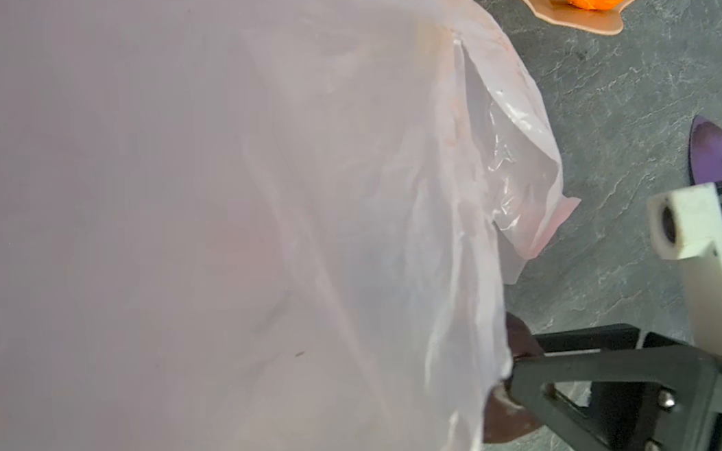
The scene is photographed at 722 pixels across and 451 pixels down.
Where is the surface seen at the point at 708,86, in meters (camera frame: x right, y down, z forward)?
(0.401, -0.149, 0.501)

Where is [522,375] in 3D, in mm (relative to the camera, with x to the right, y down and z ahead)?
(66, 57, 179)

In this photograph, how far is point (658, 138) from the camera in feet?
1.49

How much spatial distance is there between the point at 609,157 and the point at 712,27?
0.820 feet

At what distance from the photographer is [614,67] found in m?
0.43

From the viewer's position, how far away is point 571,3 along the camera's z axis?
0.33m

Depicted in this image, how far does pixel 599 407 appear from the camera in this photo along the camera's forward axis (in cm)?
17.7

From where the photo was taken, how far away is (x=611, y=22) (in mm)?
325

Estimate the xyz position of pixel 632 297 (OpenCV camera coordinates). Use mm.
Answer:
(266, 66, 422)

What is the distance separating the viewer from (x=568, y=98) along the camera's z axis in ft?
1.31

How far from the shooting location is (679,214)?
0.19 m

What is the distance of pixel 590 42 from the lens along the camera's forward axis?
1.362 ft

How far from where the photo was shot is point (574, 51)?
0.41 m
